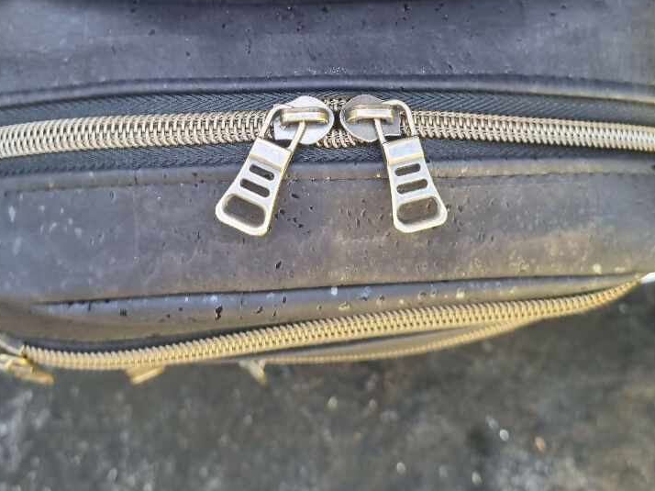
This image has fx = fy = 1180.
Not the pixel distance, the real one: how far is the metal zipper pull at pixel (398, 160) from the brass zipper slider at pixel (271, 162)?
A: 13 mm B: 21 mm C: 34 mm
C

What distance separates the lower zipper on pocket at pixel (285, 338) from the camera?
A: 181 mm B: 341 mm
B

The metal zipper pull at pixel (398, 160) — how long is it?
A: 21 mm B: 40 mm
B

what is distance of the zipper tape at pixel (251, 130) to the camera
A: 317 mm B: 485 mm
A

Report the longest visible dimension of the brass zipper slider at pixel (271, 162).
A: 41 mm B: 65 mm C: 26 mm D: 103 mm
A

